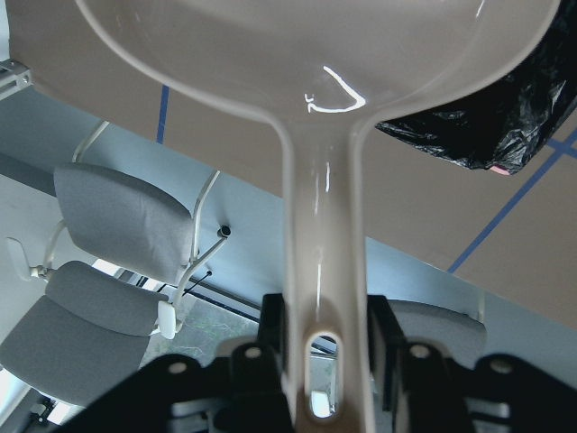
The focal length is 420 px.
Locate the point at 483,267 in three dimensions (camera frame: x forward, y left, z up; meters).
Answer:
(0.561, -0.257, -0.070)

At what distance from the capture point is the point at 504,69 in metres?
0.17

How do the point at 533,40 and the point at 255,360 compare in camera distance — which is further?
the point at 533,40

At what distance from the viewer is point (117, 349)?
53.06 inches

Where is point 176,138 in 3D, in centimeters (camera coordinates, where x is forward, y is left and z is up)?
(57.2, 15.9, 10.5)

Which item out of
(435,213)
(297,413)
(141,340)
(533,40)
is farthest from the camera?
(141,340)

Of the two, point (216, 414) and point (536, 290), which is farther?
point (536, 290)

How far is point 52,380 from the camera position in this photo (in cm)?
125.5

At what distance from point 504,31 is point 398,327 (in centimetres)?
14.4

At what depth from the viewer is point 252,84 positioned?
213 millimetres

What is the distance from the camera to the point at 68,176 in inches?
52.59

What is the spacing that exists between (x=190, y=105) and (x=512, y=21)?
0.42 meters

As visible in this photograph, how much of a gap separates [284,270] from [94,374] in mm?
1369

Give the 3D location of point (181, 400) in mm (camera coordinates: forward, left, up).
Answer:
(97, 26, -43)

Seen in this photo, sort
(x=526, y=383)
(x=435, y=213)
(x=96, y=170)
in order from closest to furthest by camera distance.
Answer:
(x=526, y=383), (x=435, y=213), (x=96, y=170)

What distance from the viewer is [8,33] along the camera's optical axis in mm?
578

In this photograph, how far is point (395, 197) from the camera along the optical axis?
0.53 m

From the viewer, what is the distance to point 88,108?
0.62m

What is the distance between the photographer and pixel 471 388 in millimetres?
105

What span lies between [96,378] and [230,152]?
106.4 centimetres

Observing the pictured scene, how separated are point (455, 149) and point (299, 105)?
230 millimetres

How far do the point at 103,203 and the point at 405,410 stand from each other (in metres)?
1.41
